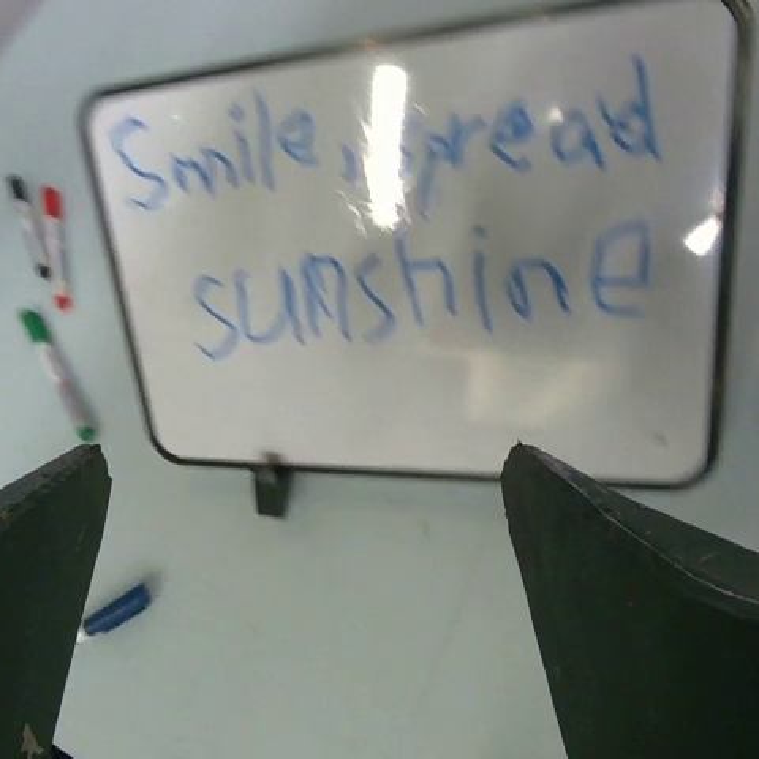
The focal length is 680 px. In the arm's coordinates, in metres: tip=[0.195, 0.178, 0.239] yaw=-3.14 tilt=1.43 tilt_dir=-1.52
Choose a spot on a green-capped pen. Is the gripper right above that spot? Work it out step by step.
Green-capped pen: at (30, 317)
Where the gripper would land: (467, 640)
Gap right in the picture: about -0.303 m
Gap up in the picture: about 0.253 m
Picture right, in the arm's axes = (cos(yaw), sin(yaw)) = (cos(-3.14), sin(-3.14)) = (-1.000, -0.002)
Picture up, in the arm's axes = (-sin(yaw), cos(yaw)) = (0.002, -1.000)
Move = gap right * picture right + gap up * picture up = -0.303 * (-1.000, -0.002) + 0.253 * (0.002, -1.000) = (0.304, -0.252) m
Target = tip + move = (0.195, 0.178) + (0.304, -0.252) = (0.499, -0.074) m
Distance to move = sqrt(0.304^2 + (-0.252)^2) = 0.395 m
Lined up (within 0.02 m)? 0.395 >= 0.02, so no
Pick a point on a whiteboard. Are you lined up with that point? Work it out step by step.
Whiteboard: at (418, 212)
Where the gripper would land: (467, 640)
Gap right in the picture: about 0.017 m (measured parallel to the ground, though from here the point appears left of the landing spot)
Gap up in the picture: about 0.160 m
Picture right, in the arm's axes = (cos(yaw), sin(yaw)) = (cos(-3.14), sin(-3.14)) = (-1.000, -0.002)
Picture up, in the arm's axes = (-sin(yaw), cos(yaw)) = (0.002, -1.000)
Move = gap right * picture right + gap up * picture up = 0.017 * (-1.000, -0.002) + 0.160 * (0.002, -1.000) = (-0.017, -0.160) m
Target = tip + move = (0.195, 0.178) + (-0.017, -0.160) = (0.178, 0.018) m
Distance to move = sqrt((-0.017)^2 + (-0.160)^2) = 0.161 m
Lined up (within 0.02 m)? 0.161 >= 0.02, so no
